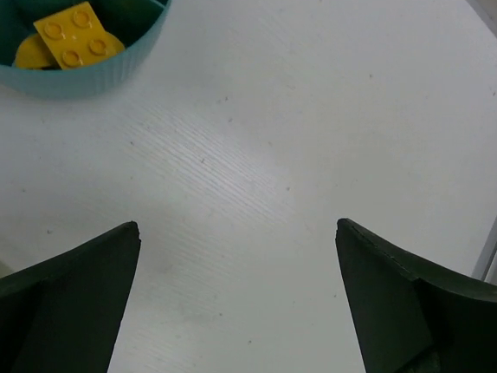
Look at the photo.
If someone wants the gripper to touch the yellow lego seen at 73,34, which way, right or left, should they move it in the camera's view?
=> left
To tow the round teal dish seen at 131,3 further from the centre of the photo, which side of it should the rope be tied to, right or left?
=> left
